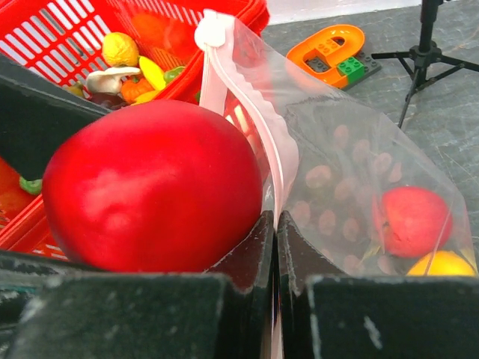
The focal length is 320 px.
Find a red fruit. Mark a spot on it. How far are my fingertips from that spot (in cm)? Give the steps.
Where the fingertips would meet: at (275, 217), depth ≈ 15.0 cm
Red fruit: at (151, 179), depth ≈ 10.1 cm
Forward = object depth - fingertip depth = 10.1 - 15.0 = -4.9 cm
Right of the fingertips ≈ -3.8 cm
Down from the fingertips ≈ -1.7 cm
Straight-line distance = sqrt(forward^2 + right^2 + down^2) = sqrt((-4.9)^2 + (-3.8)^2 + (-1.7)^2) = 6.4 cm
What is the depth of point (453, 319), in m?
0.030
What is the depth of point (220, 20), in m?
0.173
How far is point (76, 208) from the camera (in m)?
0.100
